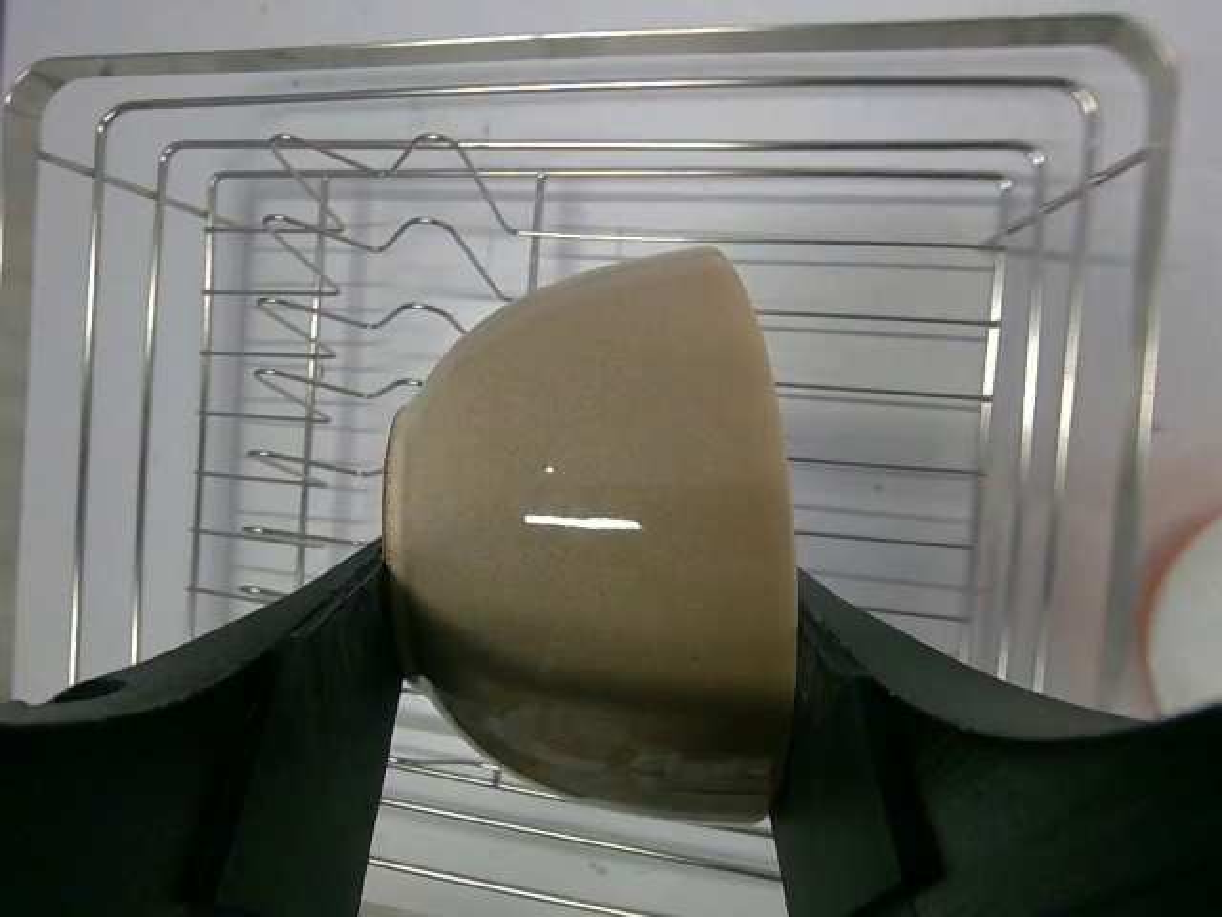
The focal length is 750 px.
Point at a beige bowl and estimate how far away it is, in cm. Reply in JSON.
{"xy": [587, 524], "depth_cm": 10.5}
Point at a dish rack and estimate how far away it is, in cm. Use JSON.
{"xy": [260, 237], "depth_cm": 39.1}
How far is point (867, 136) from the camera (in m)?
0.33
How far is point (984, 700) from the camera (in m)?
0.07
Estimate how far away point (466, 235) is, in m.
0.37
